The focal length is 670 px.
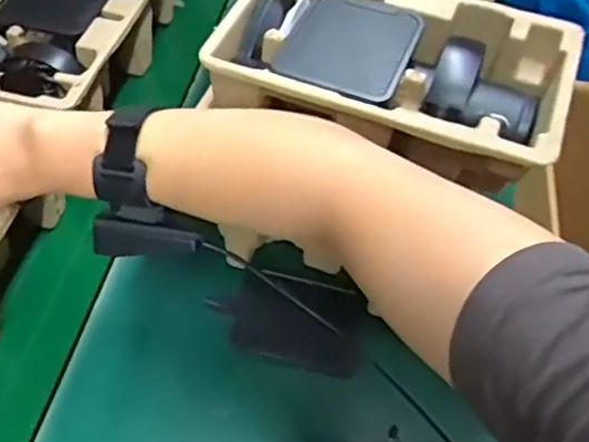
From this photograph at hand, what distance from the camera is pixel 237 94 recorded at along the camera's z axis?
1.459 feet

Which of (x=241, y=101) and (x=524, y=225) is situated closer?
(x=524, y=225)

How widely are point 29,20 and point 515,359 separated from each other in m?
0.551

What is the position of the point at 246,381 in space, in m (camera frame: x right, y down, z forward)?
(-0.037, 0.121, 0.514)

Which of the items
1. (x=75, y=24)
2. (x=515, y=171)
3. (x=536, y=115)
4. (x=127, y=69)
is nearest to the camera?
(x=515, y=171)

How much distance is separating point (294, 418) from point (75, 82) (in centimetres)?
33.5

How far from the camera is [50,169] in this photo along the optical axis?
0.406 meters

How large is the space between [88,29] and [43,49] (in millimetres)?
48

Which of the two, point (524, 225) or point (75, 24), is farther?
point (75, 24)

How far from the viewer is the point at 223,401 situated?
0.513 m

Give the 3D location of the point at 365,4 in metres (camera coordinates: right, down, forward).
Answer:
(0.050, -0.153, 0.472)

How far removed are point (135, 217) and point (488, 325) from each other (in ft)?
0.783

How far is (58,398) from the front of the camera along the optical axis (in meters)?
0.494

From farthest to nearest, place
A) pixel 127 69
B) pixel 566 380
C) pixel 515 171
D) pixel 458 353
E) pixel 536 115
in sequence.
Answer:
1. pixel 127 69
2. pixel 536 115
3. pixel 515 171
4. pixel 458 353
5. pixel 566 380

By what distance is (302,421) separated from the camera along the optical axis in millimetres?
509

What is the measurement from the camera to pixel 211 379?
1.688 ft

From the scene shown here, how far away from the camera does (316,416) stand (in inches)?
20.04

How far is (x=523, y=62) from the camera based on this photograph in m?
0.496

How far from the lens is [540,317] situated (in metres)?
0.273

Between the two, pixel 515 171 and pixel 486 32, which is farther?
pixel 486 32

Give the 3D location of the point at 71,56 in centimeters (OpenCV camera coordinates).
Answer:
(-21.2, -15.6, 61.8)

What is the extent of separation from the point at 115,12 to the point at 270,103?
10.58 inches

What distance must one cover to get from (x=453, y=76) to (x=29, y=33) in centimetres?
40.6
